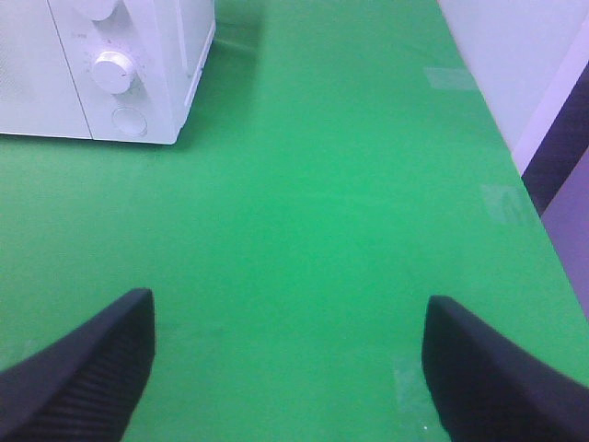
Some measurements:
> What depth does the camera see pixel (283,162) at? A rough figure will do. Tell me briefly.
About 52 centimetres from the camera.
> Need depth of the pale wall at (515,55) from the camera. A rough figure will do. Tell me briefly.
Around 57 centimetres.
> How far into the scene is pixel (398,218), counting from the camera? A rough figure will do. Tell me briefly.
Close to 48 centimetres.
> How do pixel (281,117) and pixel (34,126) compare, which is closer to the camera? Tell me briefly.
Should be pixel (34,126).
